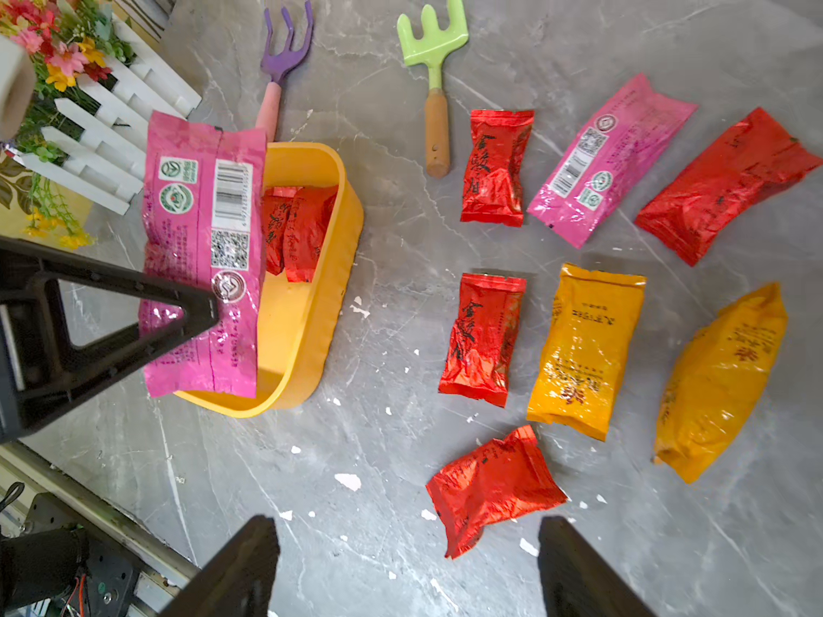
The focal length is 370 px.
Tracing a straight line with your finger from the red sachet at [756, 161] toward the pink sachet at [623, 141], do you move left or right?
Left.
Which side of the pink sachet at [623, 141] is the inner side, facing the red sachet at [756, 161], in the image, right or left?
Right.
